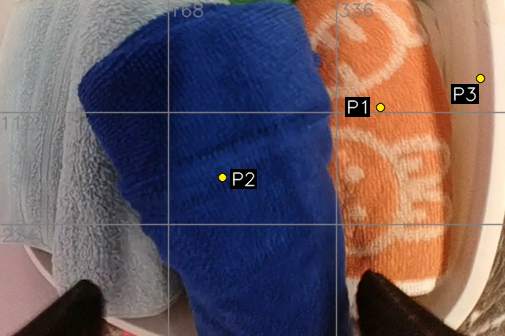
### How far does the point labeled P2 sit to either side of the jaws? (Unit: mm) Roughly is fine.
Left by 3 mm.

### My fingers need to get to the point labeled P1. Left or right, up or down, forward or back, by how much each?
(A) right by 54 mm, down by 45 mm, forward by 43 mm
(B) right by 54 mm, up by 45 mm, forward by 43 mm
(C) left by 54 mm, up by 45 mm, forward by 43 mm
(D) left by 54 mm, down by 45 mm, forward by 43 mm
B

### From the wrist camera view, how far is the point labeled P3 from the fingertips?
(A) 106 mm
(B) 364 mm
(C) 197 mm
A

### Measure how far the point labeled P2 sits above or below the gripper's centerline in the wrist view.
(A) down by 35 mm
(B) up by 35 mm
B

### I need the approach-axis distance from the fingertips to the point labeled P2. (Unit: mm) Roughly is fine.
14 mm.

